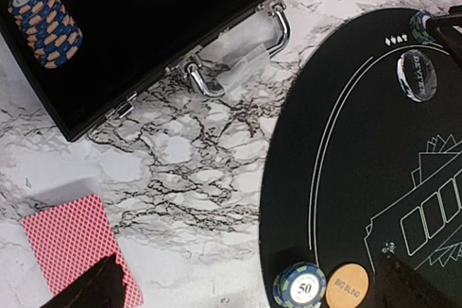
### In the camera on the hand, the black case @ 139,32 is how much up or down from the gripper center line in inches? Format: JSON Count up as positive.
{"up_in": 1.8}

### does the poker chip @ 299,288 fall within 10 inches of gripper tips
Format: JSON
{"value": true}

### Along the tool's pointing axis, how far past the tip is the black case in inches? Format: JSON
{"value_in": 6.7}

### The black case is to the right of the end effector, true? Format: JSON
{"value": false}

